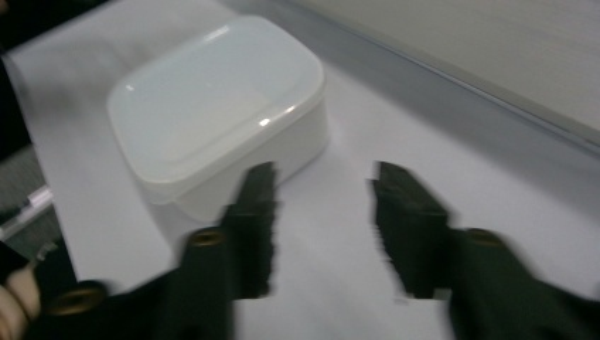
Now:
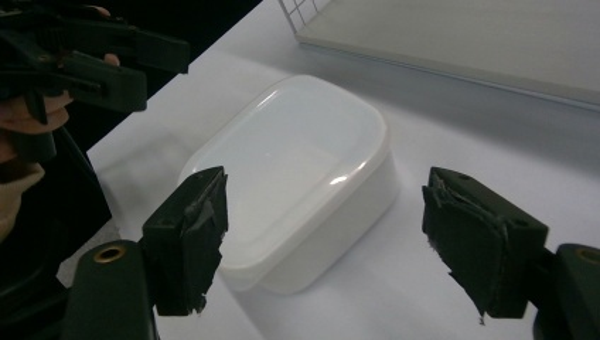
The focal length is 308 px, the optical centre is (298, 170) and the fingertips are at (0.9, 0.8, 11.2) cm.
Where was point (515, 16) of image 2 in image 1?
[465, 11]
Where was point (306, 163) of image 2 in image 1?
[240, 100]
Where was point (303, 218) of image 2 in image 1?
[227, 148]
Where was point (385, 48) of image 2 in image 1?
[342, 12]
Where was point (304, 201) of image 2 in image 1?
[231, 133]
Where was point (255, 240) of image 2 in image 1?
[180, 160]
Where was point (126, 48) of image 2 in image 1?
out of view
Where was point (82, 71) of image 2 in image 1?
out of view
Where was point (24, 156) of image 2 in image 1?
out of view
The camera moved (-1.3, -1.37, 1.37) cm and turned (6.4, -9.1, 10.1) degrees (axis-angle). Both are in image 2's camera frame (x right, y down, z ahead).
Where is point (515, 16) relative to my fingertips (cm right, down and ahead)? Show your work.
Match in image 1: (465, 11)
Lens distortion: small, but the shift is too small to rely on once the turn is undone
Depth: about 23.5 cm
Right of the camera: about 16.7 cm
Down from the camera: about -11.9 cm
Offset = (right, down, depth) - fingertips = (16.7, -11.9, 23.5) - (0.9, 0.8, 11.2) = (15.8, -12.7, 12.3) cm
Between the fingers? no
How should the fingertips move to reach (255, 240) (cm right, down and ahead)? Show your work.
Match in image 1: (180, 160)
Lens distortion: small
Without the rotation = (180, 160) rotated by (-6.4, 9.1, -10.1) degrees = (236, 210)
Disparity in y = 210 - 240 = -30 px
Pixels from centre = 210 - 170 = 40 px
Depth = (focal length * move down - pixels from centre * move ahead) / disparity = (308 * (-1.37) - 40 * 1.37) / (-30) = (-421.96 - 54.8) / (-30) = -476.76 / (-30) = 15.9 cm
Right of the camera = (x - centre x) * depth / focal length = (255 - 298) * 15.9 / 308 = -2.2 cm
Down from the camera = (y - centre y) * depth / focal length = (240 - 170) * 15.9 / 308 = 3.6 cm
Offset = (right, down, depth) - fingertips = (-2.2, 3.6, 15.9) - (0.9, 0.8, 11.2) = (-3.1, 2.8, 4.7) cm
Between the fingers? no
